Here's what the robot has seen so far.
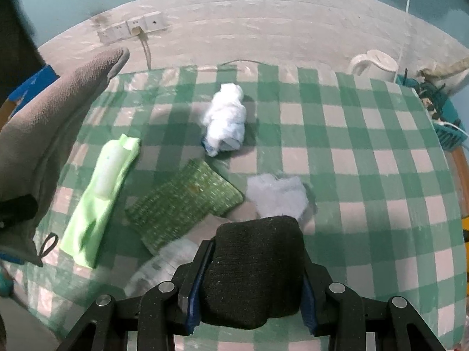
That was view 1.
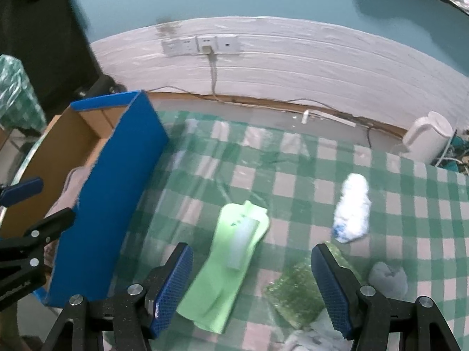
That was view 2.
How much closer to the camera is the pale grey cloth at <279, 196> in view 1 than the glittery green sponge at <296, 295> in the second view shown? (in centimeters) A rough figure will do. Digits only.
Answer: 4
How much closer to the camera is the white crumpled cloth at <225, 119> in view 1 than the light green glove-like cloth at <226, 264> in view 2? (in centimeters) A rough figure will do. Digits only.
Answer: 4
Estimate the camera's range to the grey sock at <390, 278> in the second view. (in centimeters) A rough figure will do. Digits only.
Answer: 21
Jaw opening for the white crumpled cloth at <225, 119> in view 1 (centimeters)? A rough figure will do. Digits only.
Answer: 5
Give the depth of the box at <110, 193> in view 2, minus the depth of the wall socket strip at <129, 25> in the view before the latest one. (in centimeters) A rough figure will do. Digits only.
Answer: -34
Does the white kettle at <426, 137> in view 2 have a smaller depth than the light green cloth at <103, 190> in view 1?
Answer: No.
